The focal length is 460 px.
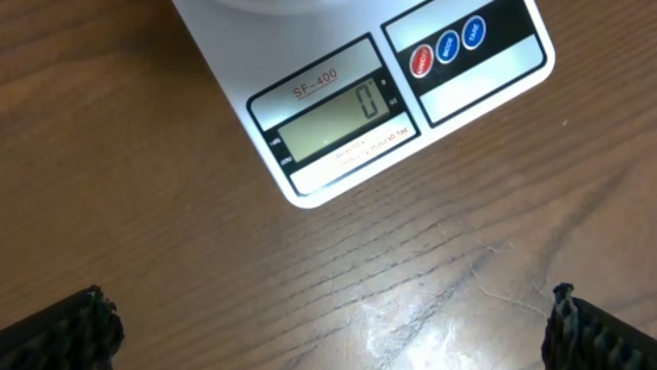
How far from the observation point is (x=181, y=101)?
23.3 cm

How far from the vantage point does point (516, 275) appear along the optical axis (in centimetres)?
24.7

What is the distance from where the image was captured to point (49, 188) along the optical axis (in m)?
0.236

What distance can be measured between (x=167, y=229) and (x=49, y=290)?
0.230ft

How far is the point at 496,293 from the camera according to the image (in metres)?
0.248

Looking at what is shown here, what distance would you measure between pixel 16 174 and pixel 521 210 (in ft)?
0.871

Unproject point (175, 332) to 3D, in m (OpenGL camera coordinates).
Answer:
(-0.081, -0.078, -0.246)

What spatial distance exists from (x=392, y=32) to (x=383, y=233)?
0.102m

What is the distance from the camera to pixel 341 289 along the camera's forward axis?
0.246 meters

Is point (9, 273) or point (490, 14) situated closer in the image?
point (490, 14)

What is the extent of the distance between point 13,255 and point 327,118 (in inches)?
7.03

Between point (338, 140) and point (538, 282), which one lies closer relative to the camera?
point (338, 140)

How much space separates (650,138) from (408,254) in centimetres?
14.6

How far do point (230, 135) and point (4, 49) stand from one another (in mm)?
121

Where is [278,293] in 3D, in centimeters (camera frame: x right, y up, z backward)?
(-2.7, -5.7, -24.5)

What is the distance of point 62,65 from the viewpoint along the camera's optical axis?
229 millimetres

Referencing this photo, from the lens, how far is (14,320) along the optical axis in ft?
0.798

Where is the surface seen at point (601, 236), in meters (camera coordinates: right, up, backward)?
(0.149, -0.028, -0.246)

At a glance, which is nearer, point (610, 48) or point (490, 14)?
point (490, 14)

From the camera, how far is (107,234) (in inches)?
9.43

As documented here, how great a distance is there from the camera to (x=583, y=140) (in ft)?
0.788
